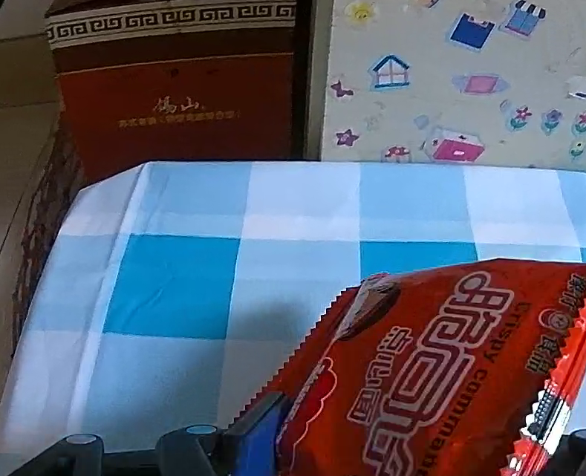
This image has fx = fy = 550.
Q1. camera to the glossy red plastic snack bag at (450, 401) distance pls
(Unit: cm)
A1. 10.4 centimetres

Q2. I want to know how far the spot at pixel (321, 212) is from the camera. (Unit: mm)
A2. 264 millimetres

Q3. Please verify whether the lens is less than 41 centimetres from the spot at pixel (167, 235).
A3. yep

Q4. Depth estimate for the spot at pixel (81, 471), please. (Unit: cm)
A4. 8.4 centimetres

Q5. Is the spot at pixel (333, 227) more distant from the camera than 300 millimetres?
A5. nope

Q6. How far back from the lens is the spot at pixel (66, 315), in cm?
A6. 22.9 centimetres

